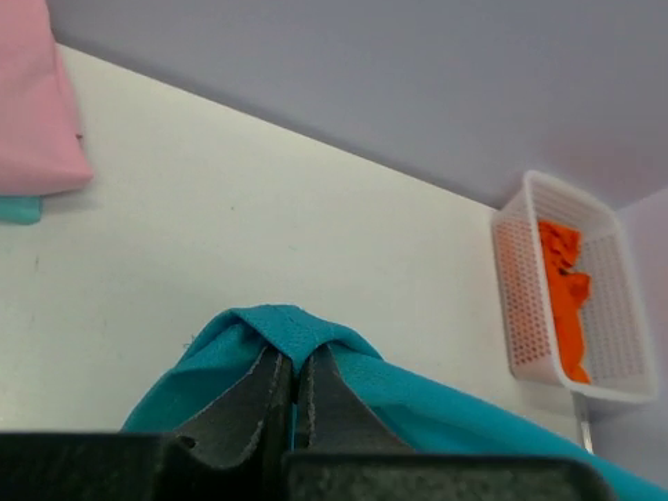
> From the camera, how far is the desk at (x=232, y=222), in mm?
654
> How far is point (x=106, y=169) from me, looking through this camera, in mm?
594
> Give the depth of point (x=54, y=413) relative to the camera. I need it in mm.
476
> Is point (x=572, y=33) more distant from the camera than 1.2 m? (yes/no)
No.
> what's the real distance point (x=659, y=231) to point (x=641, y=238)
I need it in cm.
3.1
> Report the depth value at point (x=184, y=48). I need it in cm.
63.4
